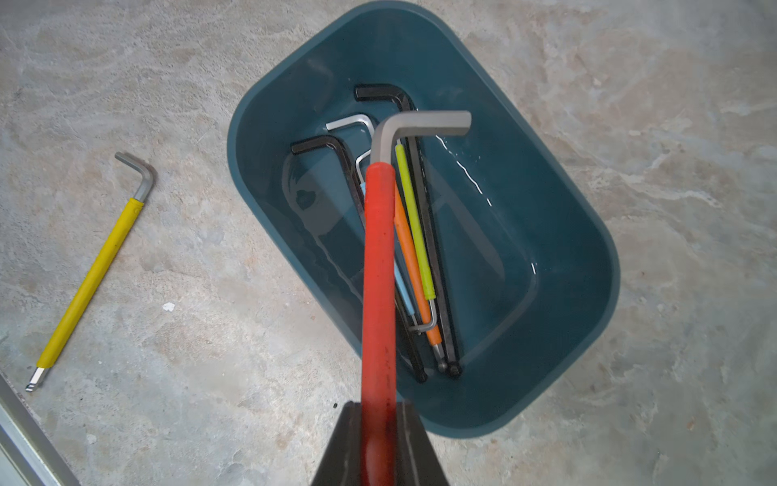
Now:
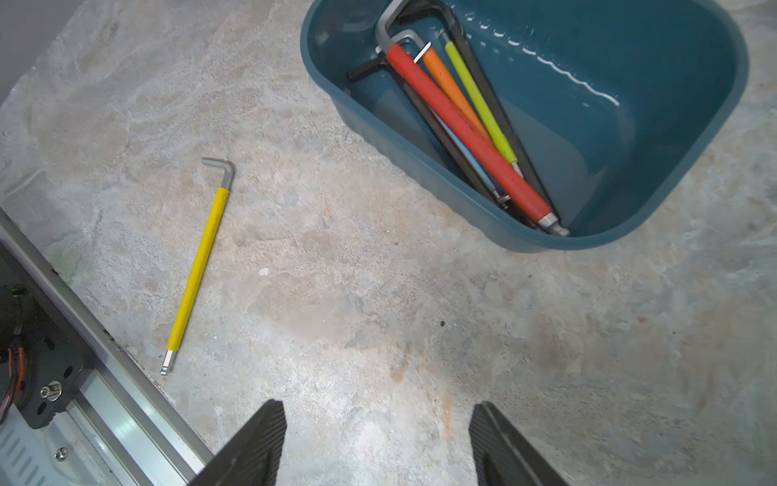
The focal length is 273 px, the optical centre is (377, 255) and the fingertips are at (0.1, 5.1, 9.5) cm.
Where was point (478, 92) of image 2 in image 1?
[417, 204]
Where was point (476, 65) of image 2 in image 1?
[420, 176]
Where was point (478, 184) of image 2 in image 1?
[399, 304]
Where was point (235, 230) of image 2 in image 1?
[144, 250]
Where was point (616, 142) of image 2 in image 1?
[522, 298]
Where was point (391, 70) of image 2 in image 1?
[338, 152]
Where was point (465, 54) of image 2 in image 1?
[413, 162]
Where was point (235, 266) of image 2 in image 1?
[136, 291]
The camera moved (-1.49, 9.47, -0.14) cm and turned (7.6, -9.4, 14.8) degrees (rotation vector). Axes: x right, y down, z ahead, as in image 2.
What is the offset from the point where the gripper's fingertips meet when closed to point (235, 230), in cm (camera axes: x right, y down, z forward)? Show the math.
Same point in image 1: (144, 250)
Lens distortion: small
With the camera's turn undone = (144, 250) rotated by (-7.6, 9.4, -14.8) degrees = (219, 333)
Disparity in y = 333 - 230 = 103 px
Pixels from centre = 333 - 255 = 78 px
Depth = (focal length * move down - pixels from centre * move ahead) / disparity = (273 * 9.47 - 78 * (-0.14)) / 103 = (2585.31 - (-10.92)) / 103 = 2596.23 / 103 = 25.2 cm
Right of the camera = (x - centre x) * depth / focal length = (235 - 377) * 25.2 / 273 = -13.1 cm
Down from the camera = (y - centre y) * depth / focal length = (230 - 255) * 25.2 / 273 = -2.3 cm
From the fingertips = (right, down, depth) - fingertips = (-13.1, -2.3, 25.2) - (0.1, 5.1, 9.5) = (-13.2, -7.4, 15.7) cm
Would closing now pinch that exact spot? no
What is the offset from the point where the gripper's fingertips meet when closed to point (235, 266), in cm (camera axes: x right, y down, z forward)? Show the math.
Same point in image 1: (136, 291)
Lens distortion: small
With the camera's turn undone = (136, 291) rotated by (-7.6, 9.4, -14.8) degrees = (218, 373)
Disparity in y = 373 - 266 = 107 px
Pixels from centre = 373 - 255 = 118 px
Depth = (focal length * move down - pixels from centre * move ahead) / disparity = (273 * 9.47 - 118 * (-0.14)) / 107 = (2585.31 - (-16.52)) / 107 = 2601.83 / 107 = 24.3 cm
Right of the camera = (x - centre x) * depth / focal length = (235 - 377) * 24.3 / 273 = -12.6 cm
Down from the camera = (y - centre y) * depth / focal length = (266 - 255) * 24.3 / 273 = 1.0 cm
From the fingertips = (right, down, depth) - fingertips = (-12.6, 1.0, 24.3) - (0.1, 5.1, 9.5) = (-12.7, -4.1, 14.8) cm
Would closing now pinch that exact spot? no
